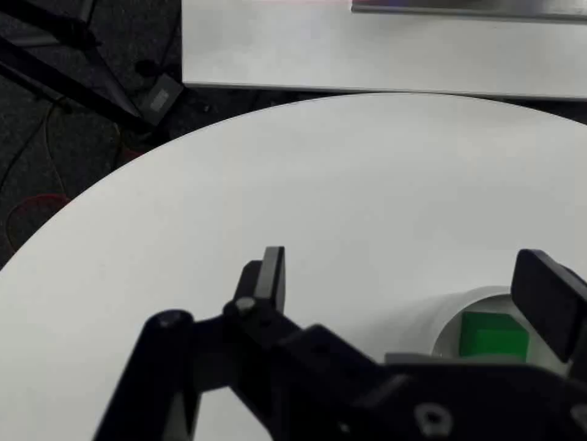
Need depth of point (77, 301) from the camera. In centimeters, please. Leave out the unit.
49.8
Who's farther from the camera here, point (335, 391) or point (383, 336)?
point (383, 336)
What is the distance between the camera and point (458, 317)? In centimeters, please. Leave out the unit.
44.8
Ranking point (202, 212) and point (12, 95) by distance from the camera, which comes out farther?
point (12, 95)
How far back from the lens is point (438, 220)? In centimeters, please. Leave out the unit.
44.4
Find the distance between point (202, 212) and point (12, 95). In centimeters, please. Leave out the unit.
126.3
